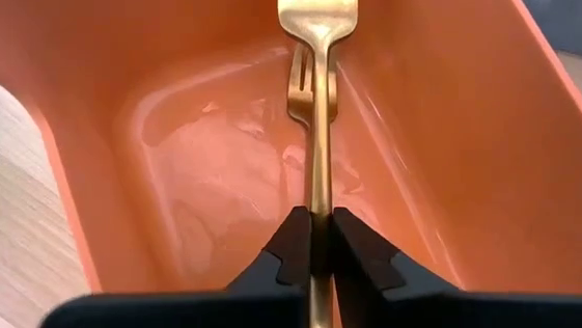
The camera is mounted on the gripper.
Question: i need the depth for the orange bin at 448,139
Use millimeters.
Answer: 137 millimeters

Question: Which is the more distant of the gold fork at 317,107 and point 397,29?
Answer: point 397,29

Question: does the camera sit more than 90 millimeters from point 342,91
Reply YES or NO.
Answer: YES

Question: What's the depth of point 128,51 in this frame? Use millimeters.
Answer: 133 millimeters

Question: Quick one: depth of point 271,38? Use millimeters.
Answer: 165 millimeters

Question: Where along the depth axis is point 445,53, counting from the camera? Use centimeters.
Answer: 12 centimeters

